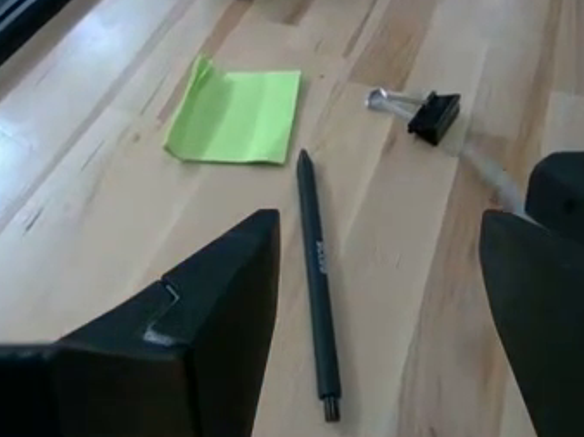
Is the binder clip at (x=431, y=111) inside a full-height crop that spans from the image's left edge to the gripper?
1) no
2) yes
1)
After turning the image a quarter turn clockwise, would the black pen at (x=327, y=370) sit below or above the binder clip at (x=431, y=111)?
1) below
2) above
2)
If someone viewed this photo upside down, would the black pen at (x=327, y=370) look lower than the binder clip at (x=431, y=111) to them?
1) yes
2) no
2)
